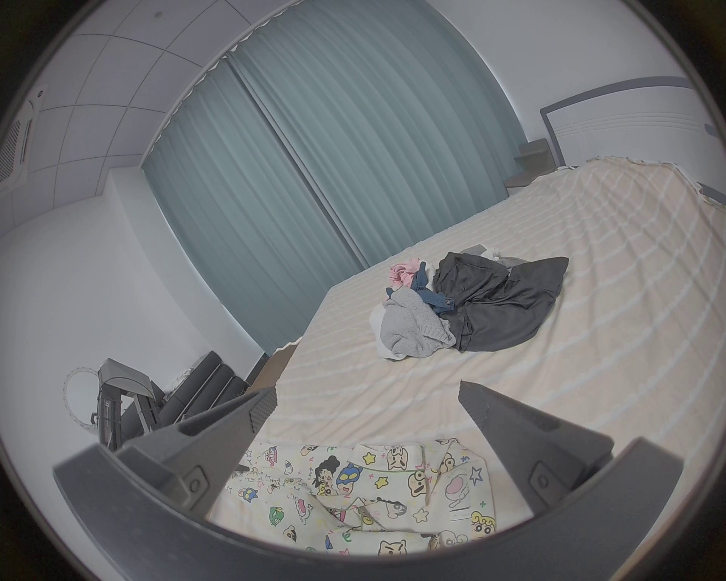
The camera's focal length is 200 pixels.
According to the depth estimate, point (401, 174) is 4.3 ft from the camera.
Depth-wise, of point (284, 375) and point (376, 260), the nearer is point (284, 375).
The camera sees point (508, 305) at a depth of 1.2 ft.
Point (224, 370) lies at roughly 5.4 ft from the camera.
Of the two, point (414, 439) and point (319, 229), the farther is point (319, 229).
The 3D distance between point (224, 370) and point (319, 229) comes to 5.5 ft.
